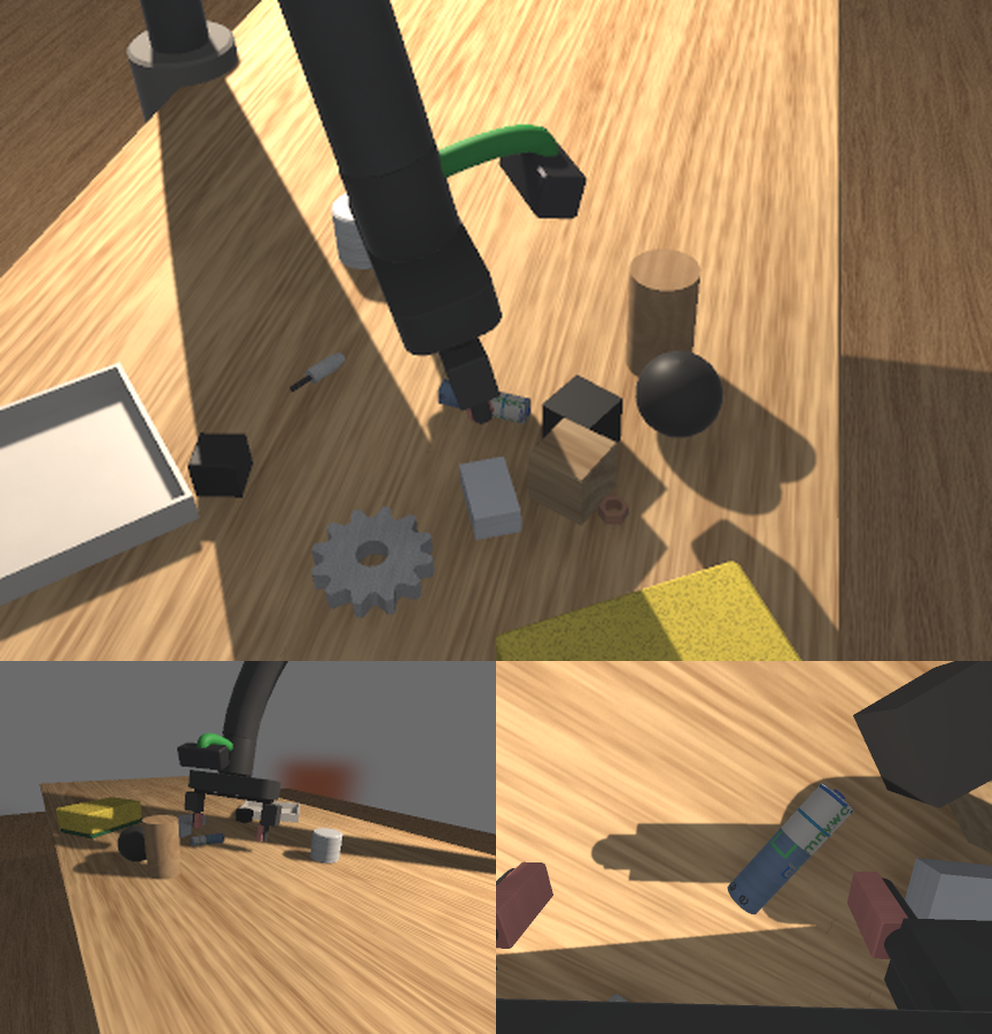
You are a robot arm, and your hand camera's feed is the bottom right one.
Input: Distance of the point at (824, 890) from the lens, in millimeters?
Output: The camera is 131 mm from the point at (824, 890).
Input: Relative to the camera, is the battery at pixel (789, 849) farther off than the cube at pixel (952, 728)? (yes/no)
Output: yes
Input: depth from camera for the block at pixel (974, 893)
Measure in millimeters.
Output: Around 118 mm.
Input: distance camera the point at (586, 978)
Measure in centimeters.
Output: Maybe 13.8 cm.
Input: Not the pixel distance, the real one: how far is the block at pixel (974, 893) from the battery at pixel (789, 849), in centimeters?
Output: 6.6 cm or so.
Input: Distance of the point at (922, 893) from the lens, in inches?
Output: Roughly 4.9 in from the viewpoint.
